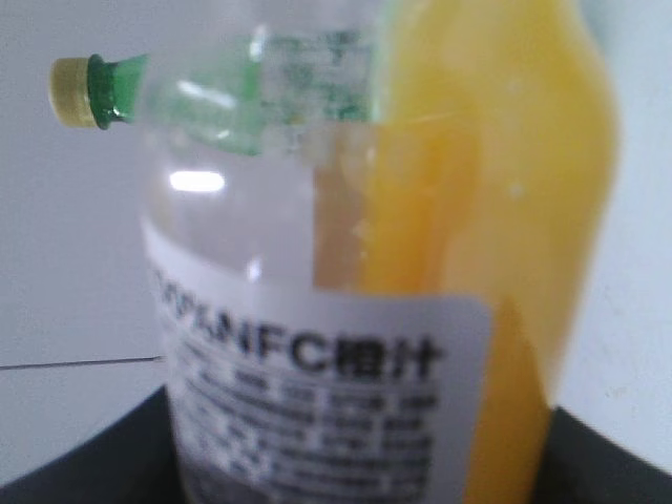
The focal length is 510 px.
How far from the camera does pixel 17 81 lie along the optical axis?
0.350 m

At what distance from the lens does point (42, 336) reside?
0.372 m

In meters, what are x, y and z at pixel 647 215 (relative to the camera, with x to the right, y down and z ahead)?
(0.118, -0.007, 0.198)

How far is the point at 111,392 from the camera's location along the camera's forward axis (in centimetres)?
38.3

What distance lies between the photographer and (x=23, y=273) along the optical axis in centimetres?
36.5

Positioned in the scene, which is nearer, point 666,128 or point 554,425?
point 554,425

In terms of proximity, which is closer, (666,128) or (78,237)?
(666,128)

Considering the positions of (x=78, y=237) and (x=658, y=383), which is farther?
(x=78, y=237)

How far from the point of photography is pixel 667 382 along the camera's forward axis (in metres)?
0.190

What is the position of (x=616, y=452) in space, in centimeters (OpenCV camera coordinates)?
(4.0, 3.1, 7.4)

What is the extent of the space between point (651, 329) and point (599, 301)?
3.2 centimetres

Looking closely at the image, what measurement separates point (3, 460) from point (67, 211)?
0.621 ft

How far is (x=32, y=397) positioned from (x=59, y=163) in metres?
0.170

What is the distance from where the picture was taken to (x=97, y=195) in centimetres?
36.4

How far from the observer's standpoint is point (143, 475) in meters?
0.068

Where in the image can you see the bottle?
(357, 273)

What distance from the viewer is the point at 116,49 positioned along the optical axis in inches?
13.99
